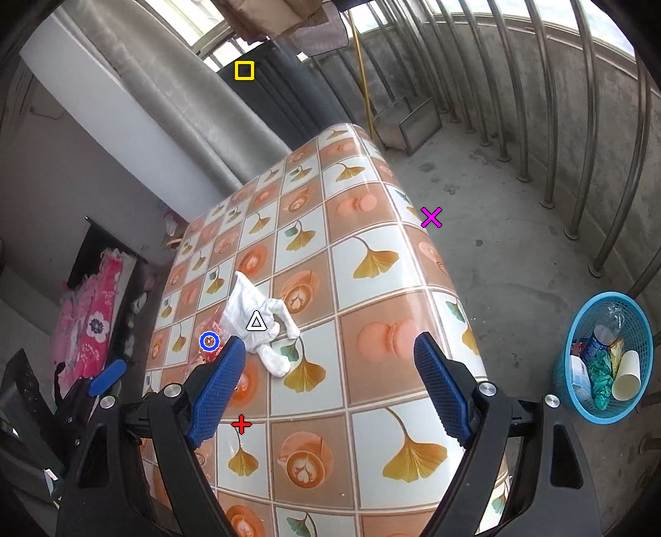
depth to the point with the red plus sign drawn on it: 10 inches
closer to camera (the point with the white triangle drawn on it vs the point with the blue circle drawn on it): The point with the white triangle drawn on it
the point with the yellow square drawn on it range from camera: 26 inches
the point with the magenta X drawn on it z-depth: 34 inches
